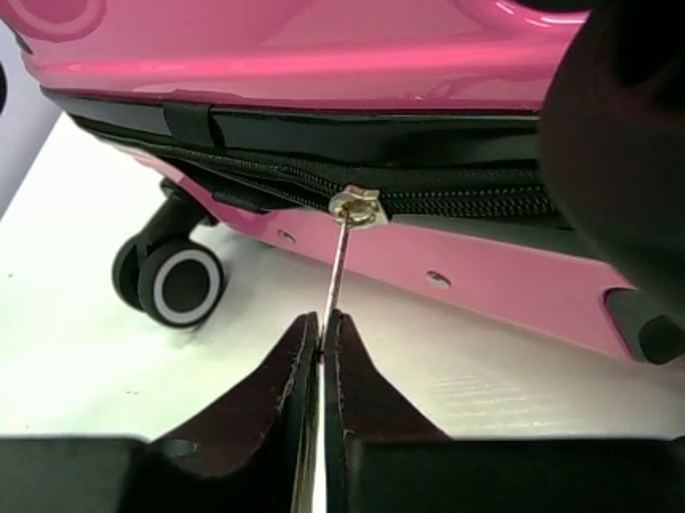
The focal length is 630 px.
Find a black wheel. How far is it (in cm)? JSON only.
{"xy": [179, 275], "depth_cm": 36.5}
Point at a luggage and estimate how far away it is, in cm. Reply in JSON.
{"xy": [318, 37], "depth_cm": 15.7}
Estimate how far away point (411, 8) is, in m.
0.131
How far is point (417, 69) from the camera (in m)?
0.141
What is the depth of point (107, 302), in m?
0.468
